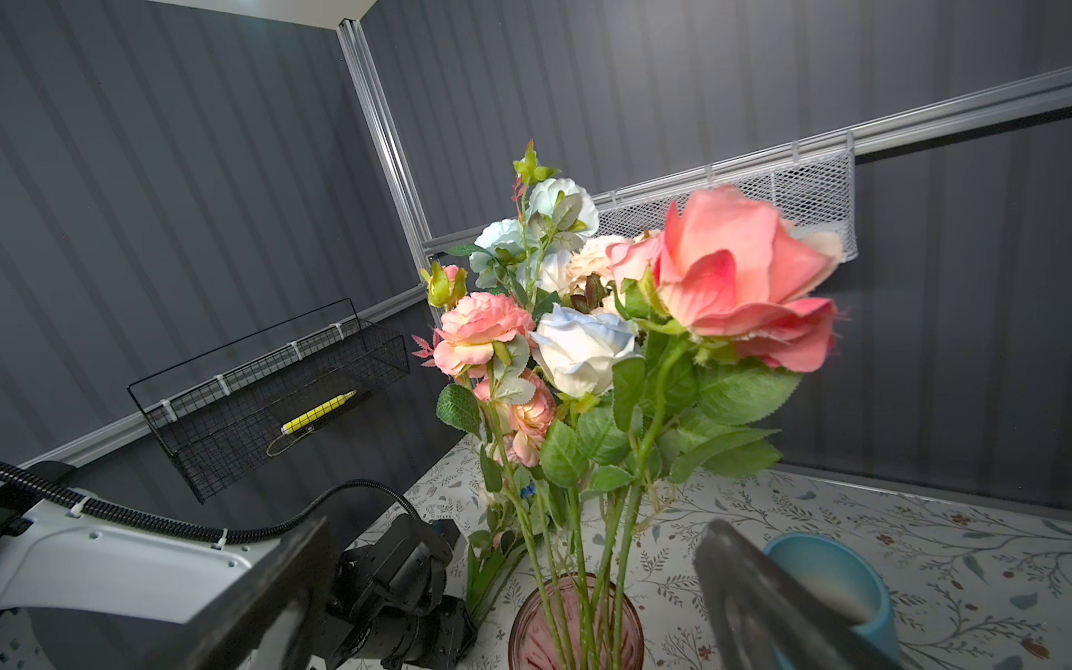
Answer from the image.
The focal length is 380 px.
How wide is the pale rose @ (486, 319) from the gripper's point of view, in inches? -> Around 1.6 in.
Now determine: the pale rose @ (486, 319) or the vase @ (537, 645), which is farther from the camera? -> The vase.
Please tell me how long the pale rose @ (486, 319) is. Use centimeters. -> Around 6.8 cm.
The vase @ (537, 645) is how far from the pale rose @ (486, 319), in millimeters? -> Around 241 mm.
